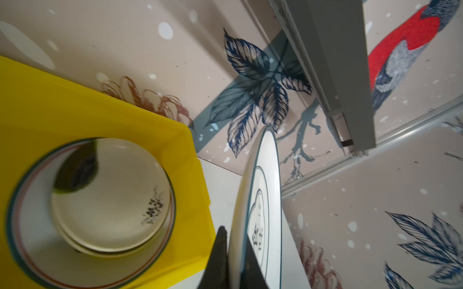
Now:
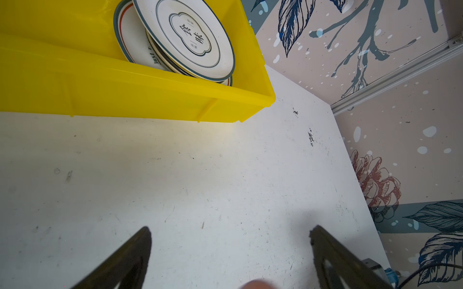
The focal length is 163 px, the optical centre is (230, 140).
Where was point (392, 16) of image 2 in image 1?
[312, 137]
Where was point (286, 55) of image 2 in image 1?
[236, 157]
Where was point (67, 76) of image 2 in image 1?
out of view
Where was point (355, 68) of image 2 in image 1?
[292, 166]
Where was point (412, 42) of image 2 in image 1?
[328, 152]
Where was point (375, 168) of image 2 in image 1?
[319, 259]
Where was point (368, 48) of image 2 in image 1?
[299, 154]
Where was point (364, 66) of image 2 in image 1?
[299, 164]
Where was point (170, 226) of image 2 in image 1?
out of view
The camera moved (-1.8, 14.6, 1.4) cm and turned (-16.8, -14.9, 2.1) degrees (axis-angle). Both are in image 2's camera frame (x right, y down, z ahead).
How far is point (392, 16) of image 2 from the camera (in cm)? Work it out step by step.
Same point in image 1: (312, 137)
Lens distortion: small, but non-square pixels can throw off triangulation
Estimated depth ≈ 45.4 cm
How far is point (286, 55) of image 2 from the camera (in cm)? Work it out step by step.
Same point in image 1: (236, 157)
Lens distortion: small, but non-square pixels can throw off triangulation
Estimated depth ≈ 53.4 cm
